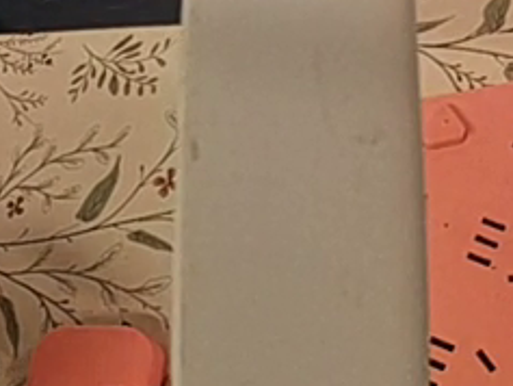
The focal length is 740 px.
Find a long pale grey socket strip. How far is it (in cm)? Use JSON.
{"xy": [297, 92], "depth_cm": 7.8}
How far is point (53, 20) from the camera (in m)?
0.118
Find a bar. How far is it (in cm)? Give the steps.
Position in the image: (304, 181)
Edges: (182, 179), (421, 179)
Size in pixels = 421 - 182 = 239 px
Actual size ≈ 2.5 cm
Depth = focal length · actual size / size in pixels = 740 · 2.5 / 239 = 7.7 cm
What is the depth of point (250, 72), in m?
0.078
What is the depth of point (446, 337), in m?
0.214
